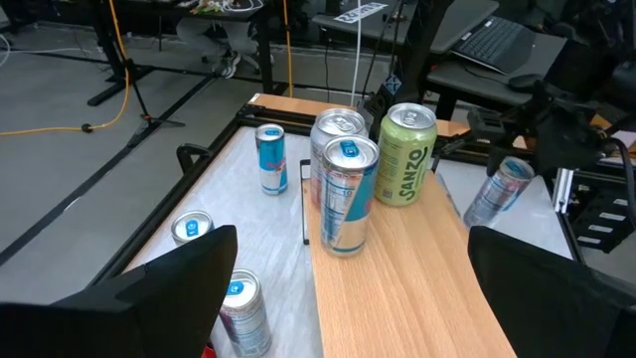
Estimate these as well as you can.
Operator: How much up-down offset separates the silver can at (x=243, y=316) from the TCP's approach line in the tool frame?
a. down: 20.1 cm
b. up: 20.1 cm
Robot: a
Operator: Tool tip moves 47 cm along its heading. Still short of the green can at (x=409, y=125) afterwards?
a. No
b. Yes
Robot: a
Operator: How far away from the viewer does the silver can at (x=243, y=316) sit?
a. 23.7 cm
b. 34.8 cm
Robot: b
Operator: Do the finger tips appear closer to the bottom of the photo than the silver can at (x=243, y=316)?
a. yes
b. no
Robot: b
